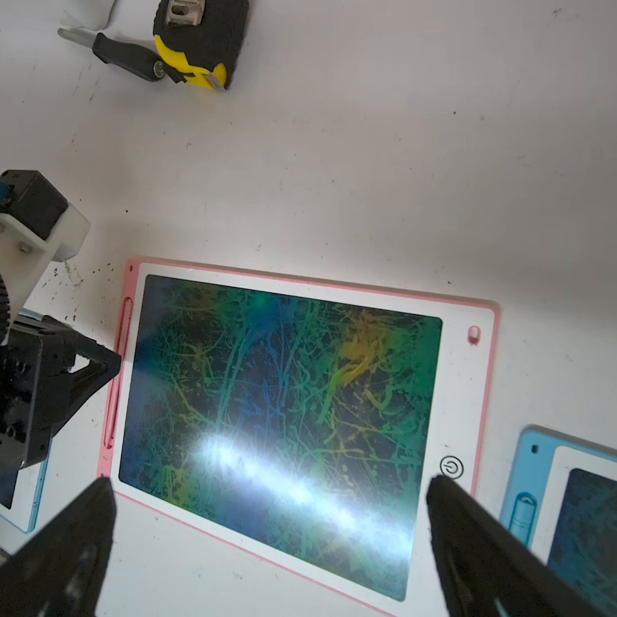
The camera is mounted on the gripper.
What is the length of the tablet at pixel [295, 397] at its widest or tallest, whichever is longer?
28.0 cm.

